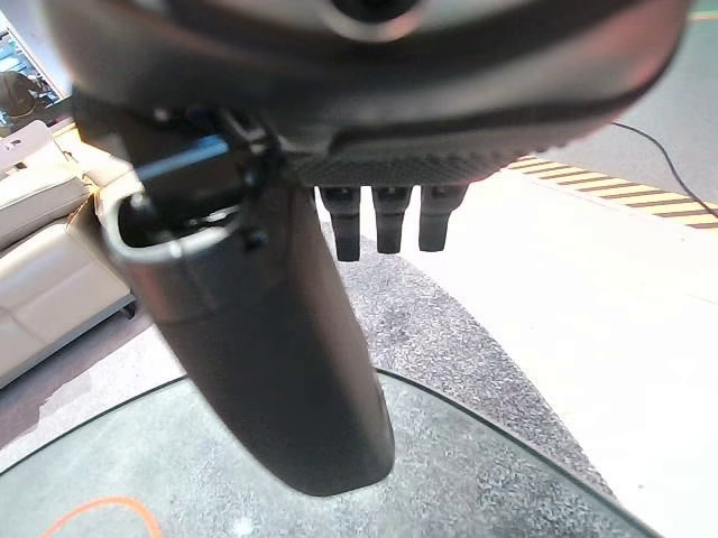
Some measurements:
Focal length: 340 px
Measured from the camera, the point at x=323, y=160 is six centimetres away.
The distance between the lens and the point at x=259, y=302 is five centimetres.
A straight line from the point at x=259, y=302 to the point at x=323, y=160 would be three centimetres long.
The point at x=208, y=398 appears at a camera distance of six centimetres.
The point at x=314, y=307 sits six centimetres from the camera.
